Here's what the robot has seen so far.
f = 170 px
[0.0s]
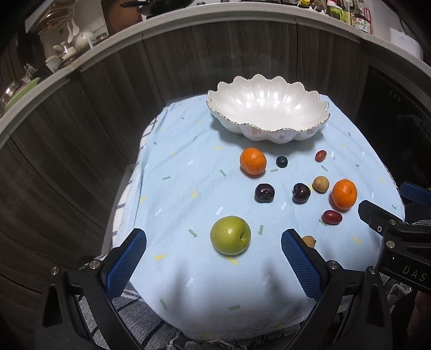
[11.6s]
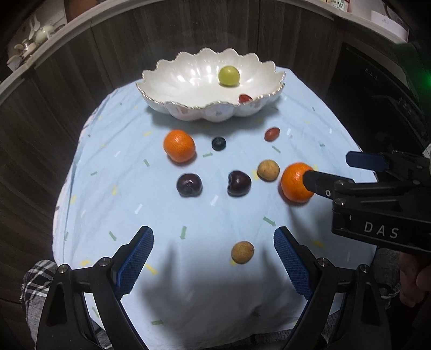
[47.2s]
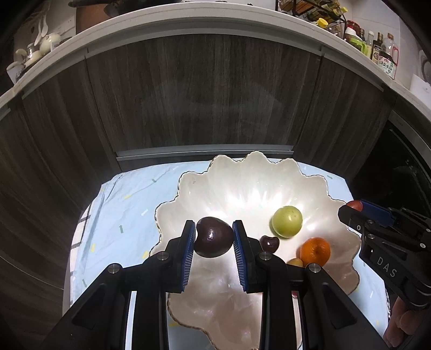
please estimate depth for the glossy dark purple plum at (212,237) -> About 10.5 centimetres.
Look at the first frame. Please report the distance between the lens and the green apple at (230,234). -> About 17.6 centimetres.
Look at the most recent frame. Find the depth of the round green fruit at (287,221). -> About 21.2 centimetres.
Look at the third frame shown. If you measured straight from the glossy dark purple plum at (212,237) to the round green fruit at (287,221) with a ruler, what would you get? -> About 15.0 centimetres.
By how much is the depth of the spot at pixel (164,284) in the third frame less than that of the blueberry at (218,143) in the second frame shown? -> 16.9 centimetres.
